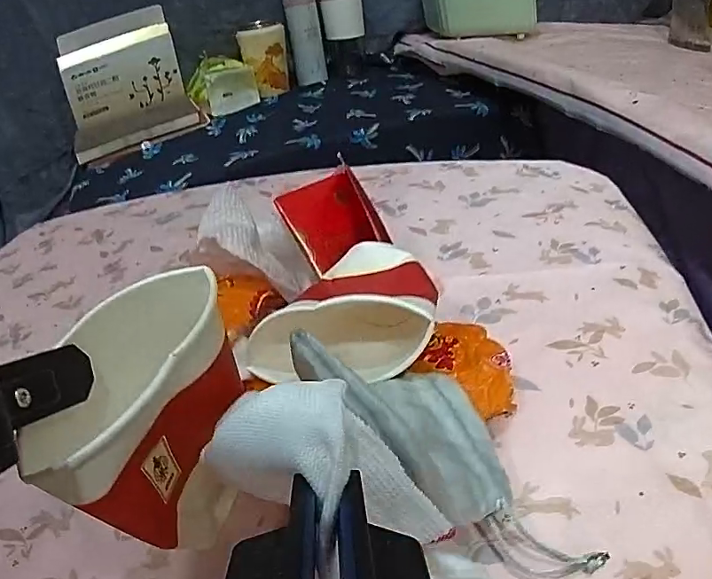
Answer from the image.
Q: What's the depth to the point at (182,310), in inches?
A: Its depth is about 6.9 in.
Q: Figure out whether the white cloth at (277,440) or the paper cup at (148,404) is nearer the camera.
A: The white cloth is closer.
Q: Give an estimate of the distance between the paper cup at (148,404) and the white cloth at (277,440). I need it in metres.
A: Best guess: 0.047 m.
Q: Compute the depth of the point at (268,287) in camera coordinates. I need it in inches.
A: Around 11.9 in.
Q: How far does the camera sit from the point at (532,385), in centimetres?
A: The depth is 27.9 cm.
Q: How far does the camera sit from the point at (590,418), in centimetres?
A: 25.4 cm.
